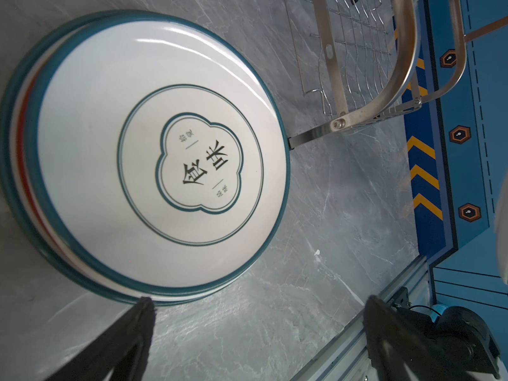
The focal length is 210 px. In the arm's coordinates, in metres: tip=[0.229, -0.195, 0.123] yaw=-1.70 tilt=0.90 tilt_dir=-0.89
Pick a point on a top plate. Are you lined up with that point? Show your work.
Top plate: pixel (157, 147)
Where the gripper would land if lowered straight down: (196, 276)
Offset right in the picture ≈ -0.027 m
Offset up in the picture ≈ 0.083 m
Picture right, in the arm's axes = (cos(yaw), sin(yaw)) = (cos(-1.70), sin(-1.70)) = (-0.129, -0.992)
Picture up, in the arm's axes = (-sin(yaw), cos(yaw)) = (0.992, -0.129)
Move = offset right × picture right + offset up × picture up = -0.027 × (-0.129, -0.992) + 0.083 × (0.992, -0.129) = (0.086, 0.016) m
Goal = tip + move = (0.229, -0.195) + (0.086, 0.016) = (0.315, -0.179) m
Distance to move = √(0.086² + 0.016²) = 0.087 m
Lined up (within 0.02 m)? 0.087 ≥ 0.02, so no
